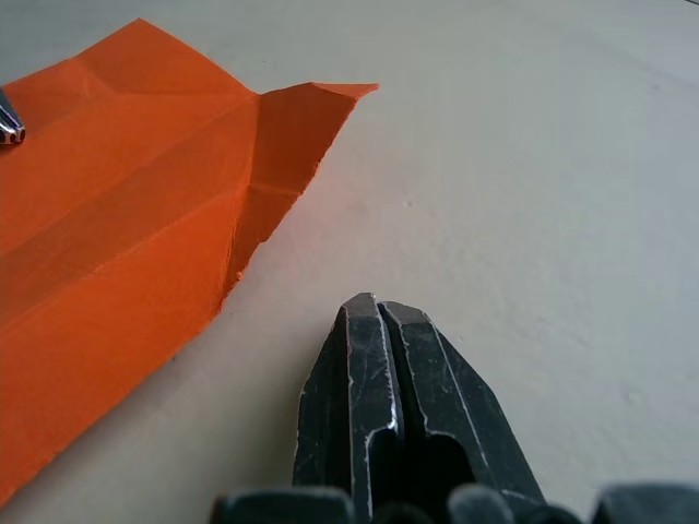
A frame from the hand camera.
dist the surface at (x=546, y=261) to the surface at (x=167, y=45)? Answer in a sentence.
The actual distance between the surface at (x=546, y=261) and the surface at (x=167, y=45) is close to 7.2 in.
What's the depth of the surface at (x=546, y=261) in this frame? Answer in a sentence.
The surface at (x=546, y=261) lies at roughly 4.9 in from the camera.
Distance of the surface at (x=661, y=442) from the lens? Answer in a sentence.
The camera sees the surface at (x=661, y=442) at a depth of 3.6 in.
